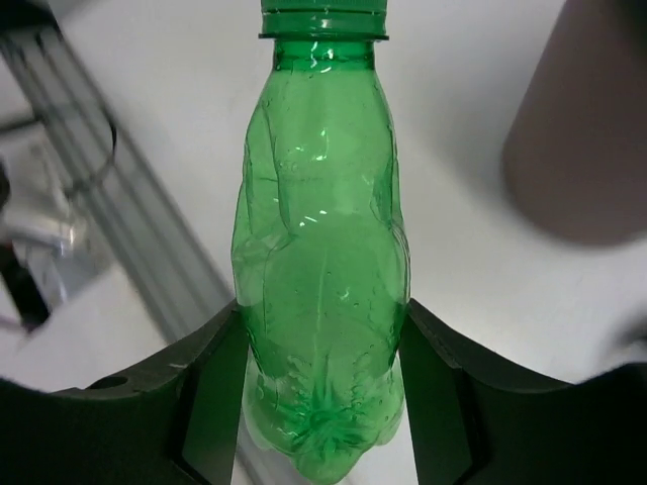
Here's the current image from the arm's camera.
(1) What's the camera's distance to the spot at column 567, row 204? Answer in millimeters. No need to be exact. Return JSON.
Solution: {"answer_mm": 289}
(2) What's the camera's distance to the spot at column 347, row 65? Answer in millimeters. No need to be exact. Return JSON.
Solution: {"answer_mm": 96}
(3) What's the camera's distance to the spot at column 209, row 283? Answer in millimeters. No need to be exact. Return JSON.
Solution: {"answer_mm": 403}
